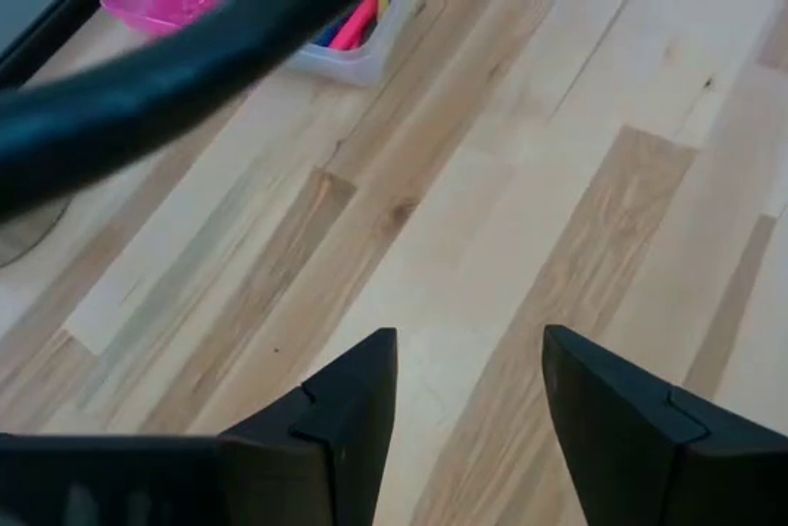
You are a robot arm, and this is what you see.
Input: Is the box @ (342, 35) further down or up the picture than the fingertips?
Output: up
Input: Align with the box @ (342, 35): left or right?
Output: left
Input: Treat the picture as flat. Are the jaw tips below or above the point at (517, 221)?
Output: below
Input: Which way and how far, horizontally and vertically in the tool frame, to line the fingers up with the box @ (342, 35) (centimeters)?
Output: 7.5 to the left; 9.7 up
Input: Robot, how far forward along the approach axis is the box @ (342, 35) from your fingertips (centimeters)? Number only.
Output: 28.6
